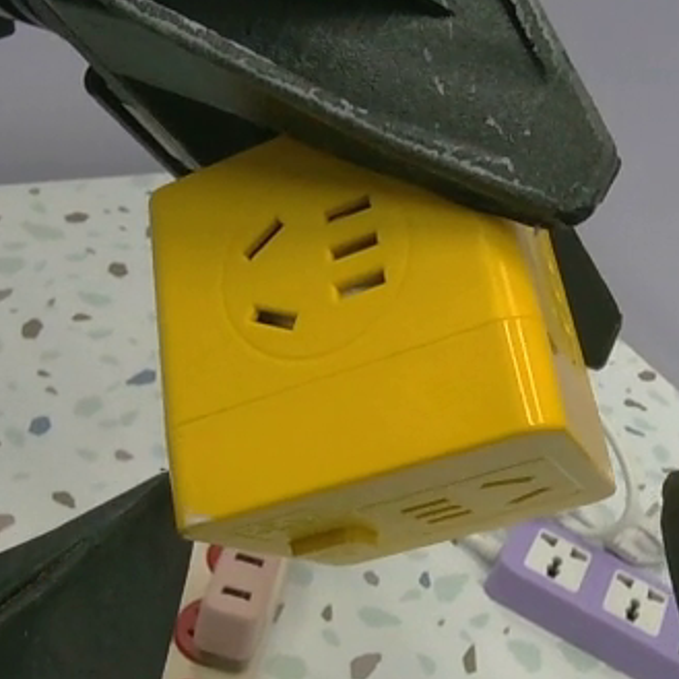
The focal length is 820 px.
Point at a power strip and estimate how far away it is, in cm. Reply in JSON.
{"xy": [593, 599], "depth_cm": 45.3}
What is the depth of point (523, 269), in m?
0.110
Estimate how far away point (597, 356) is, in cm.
16.4
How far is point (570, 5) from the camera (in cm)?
72.8
